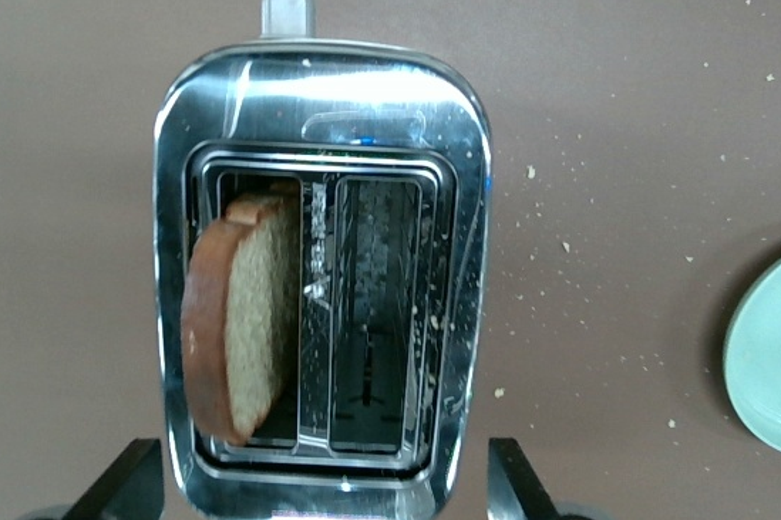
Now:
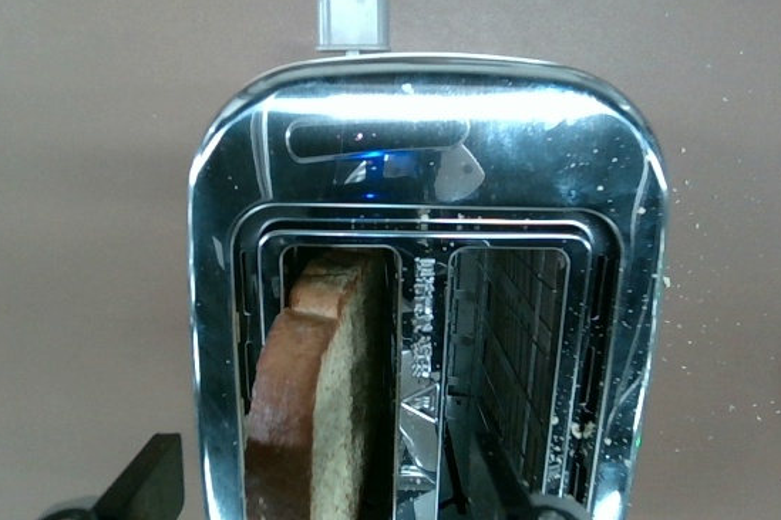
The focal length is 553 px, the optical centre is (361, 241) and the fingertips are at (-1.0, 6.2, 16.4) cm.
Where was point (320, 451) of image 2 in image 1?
[236, 311]
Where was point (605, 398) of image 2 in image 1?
[449, 293]
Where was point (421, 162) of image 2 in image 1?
[316, 114]
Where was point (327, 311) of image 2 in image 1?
[250, 219]
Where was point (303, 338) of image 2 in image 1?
[227, 230]
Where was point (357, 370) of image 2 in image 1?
[278, 275]
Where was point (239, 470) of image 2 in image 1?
[181, 333]
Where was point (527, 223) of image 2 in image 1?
[394, 163]
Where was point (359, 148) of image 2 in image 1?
[273, 103]
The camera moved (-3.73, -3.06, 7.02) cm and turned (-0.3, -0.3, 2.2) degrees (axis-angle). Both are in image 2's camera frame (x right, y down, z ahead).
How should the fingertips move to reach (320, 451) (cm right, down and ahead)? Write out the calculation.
In image 1: (236, 311)
Lens distortion: small
Corrected for the turn = (236, 311) rotated by (0.3, 0.3, -2.2) degrees = (242, 313)
Disparity in y = 313 - 451 = -138 px
Pixels from centre = 313 - 241 = 72 px
Depth = (focal length * move down - pixels from centre * move ahead) / disparity = (553 * (-3.06) - 72 * 7.02) / (-138) = (-1692.18 - 505.44) / (-138) = -2197.62 / (-138) = 15.9 cm
Right of the camera = (x - centre x) * depth / focal length = (320 - 361) * 15.9 / 553 = -1.2 cm
Down from the camera = (y - centre y) * depth / focal length = (451 - 241) * 15.9 / 553 = 6.0 cm
Offset = (right, down, depth) - fingertips = (-1.2, 6.0, 15.9) - (-1.0, 6.2, 16.4) = (-0.2, -0.2, -0.5) cm
Would the fingertips close on that exact spot? yes
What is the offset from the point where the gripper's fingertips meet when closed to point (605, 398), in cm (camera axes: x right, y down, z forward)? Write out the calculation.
In image 1: (449, 293)
Lens distortion: small
Corrected for the turn = (449, 293) rotated by (0.3, 0.3, -2.2) degrees = (454, 287)
Disparity in x = 454 - 605 = -151 px
Pixels from centre = 454 - 361 = 93 px
Depth = (focal length * move right - pixels from centre * move ahead) / disparity = (553 * (-3.73) - 93 * 7.02) / (-151) = (-2062.69 - 652.86) / (-151) = -2715.55 / (-151) = 18.0 cm
Right of the camera = (x - centre x) * depth / focal length = (605 - 361) * 18.0 / 553 = 7.9 cm
Down from the camera = (y - centre y) * depth / focal length = (398 - 241) * 18.0 / 553 = 5.1 cm
Offset = (right, down, depth) - fingertips = (7.9, 5.1, 18.0) - (-1.0, 6.2, 16.4) = (8.9, -1.1, 1.6) cm
Would the fingertips close on that exact spot? no
